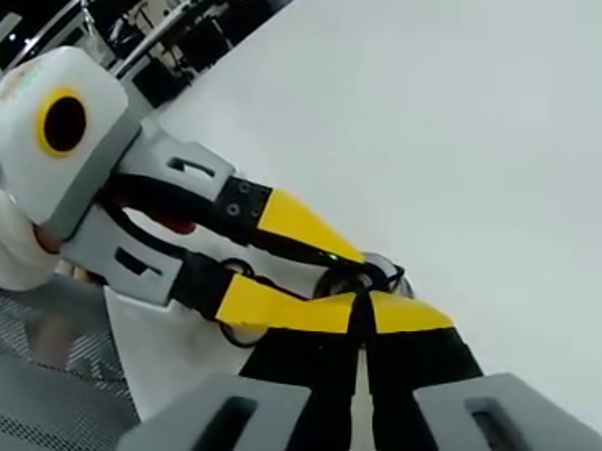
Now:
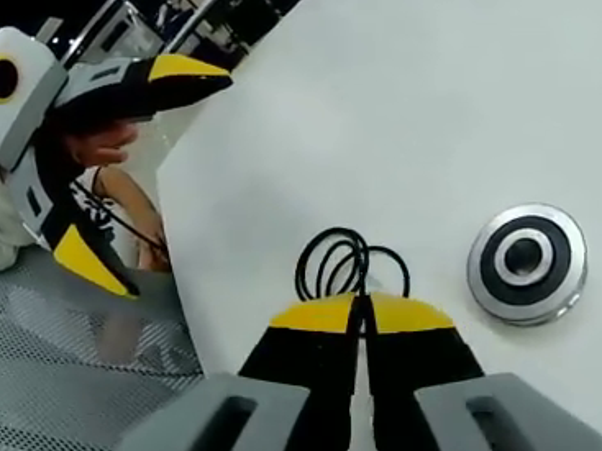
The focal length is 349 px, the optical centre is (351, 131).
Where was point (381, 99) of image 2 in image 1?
[285, 152]
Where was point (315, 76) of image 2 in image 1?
[238, 122]
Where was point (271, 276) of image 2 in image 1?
hidden
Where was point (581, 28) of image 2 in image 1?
[463, 104]
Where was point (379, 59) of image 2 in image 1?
[291, 115]
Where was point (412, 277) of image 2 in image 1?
hidden
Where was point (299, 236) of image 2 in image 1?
hidden
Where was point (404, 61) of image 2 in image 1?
[310, 119]
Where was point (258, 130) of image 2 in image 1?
hidden
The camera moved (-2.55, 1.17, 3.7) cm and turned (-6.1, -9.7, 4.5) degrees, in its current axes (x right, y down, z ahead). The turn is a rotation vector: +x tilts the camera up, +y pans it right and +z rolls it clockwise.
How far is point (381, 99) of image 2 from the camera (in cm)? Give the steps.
Same point in image 1: (285, 152)
Lens distortion: small
With the camera's turn undone = (285, 152) rotated by (6.1, 9.7, -4.5) degrees = (345, 117)
Disparity in x = 345 − 381 = -36 px
Pixels from centre = 345 − 351 = -6 px
Depth = (focal length × move right − pixels from centre × move ahead) / disparity = (349 × (-2.55) − (-6) × 3.7) / (-36) = (-889.95 − (-22.2)) / (-36) = -867.75 / (-36) = 24.1 cm
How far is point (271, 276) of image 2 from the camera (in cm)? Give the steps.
Same point in image 1: hidden, so can't triangulate
Depth ≈ 18.8 cm
